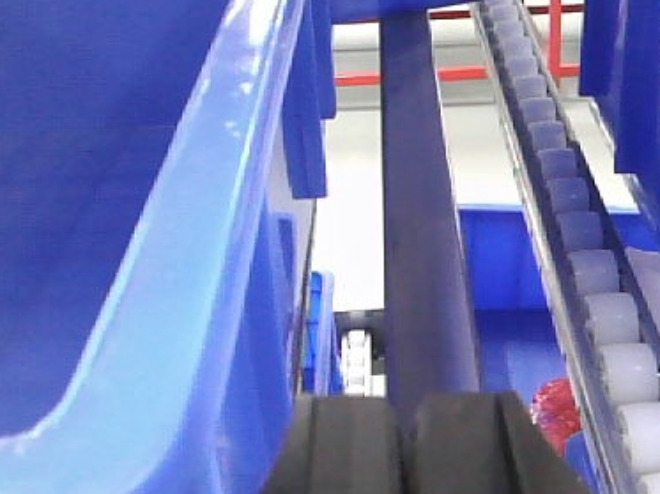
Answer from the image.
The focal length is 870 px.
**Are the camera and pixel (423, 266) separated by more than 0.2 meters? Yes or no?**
yes

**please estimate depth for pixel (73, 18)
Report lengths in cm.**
54.5 centimeters

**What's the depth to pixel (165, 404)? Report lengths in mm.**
125 millimeters

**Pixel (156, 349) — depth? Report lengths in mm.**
134 millimeters

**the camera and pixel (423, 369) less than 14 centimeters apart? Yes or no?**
no

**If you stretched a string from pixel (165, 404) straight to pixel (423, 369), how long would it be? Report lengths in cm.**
22.9 centimeters

